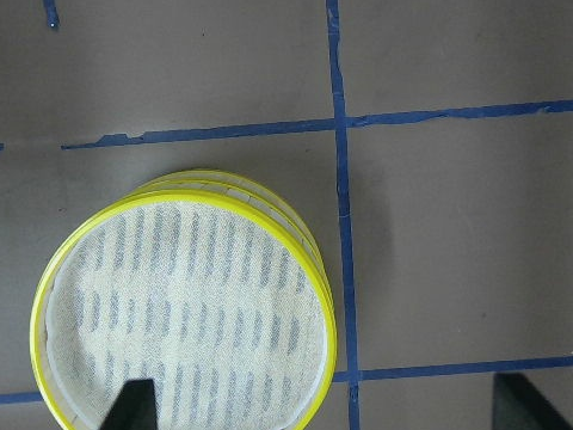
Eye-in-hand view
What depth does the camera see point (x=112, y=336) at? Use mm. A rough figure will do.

430 mm.

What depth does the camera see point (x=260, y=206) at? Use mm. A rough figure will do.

408 mm.

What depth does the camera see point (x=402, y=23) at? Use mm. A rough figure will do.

470 mm.

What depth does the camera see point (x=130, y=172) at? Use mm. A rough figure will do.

492 mm.

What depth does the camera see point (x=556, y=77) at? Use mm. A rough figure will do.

481 mm.

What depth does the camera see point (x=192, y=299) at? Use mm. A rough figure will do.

427 mm.

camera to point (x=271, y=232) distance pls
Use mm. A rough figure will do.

379 mm.

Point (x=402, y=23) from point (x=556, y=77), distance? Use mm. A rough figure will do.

143 mm.

